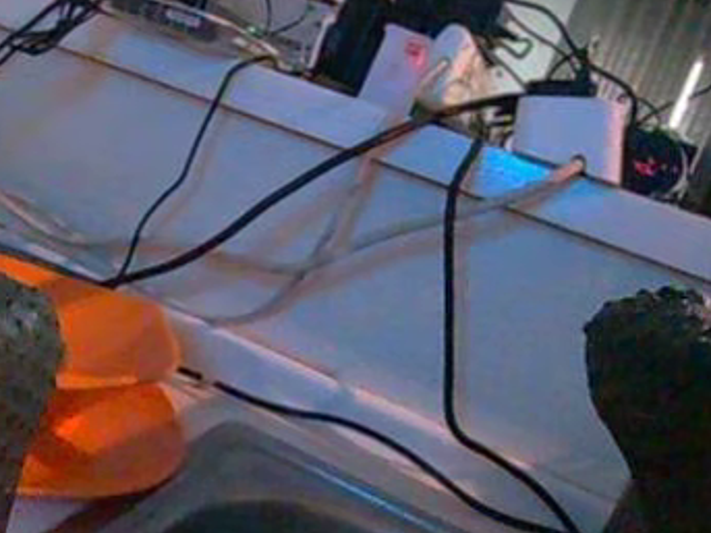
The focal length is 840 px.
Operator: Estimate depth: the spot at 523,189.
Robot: Approximately 0.539 m.
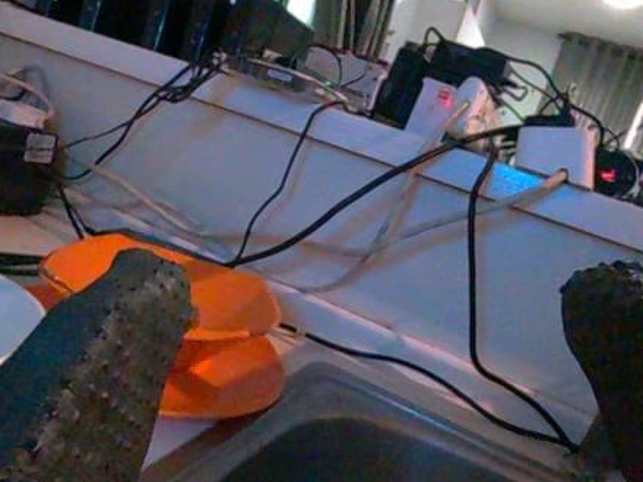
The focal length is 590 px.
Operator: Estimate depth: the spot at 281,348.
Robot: Approximately 0.572 m.
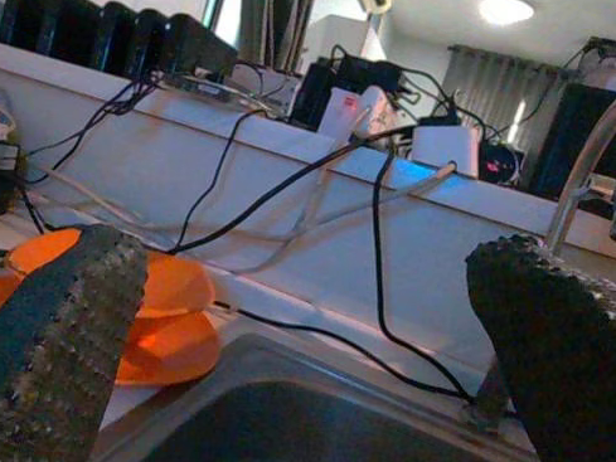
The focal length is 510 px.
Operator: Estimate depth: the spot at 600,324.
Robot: Approximately 0.073 m.
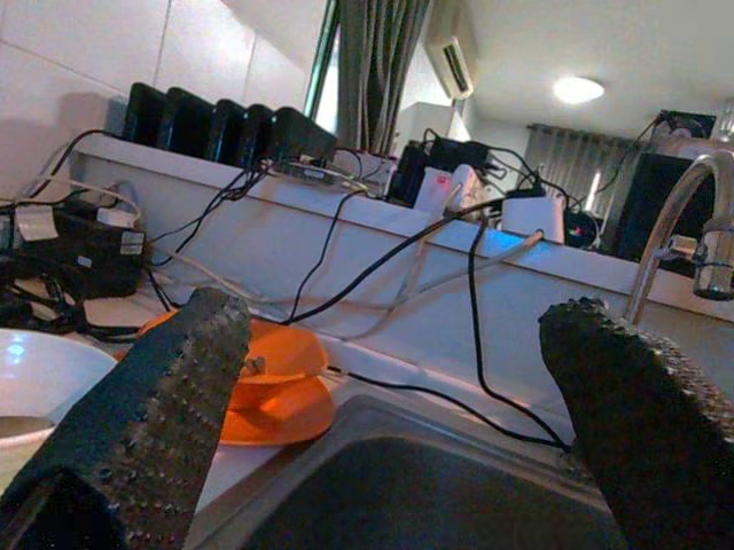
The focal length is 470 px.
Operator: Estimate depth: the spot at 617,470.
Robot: Approximately 0.078 m.
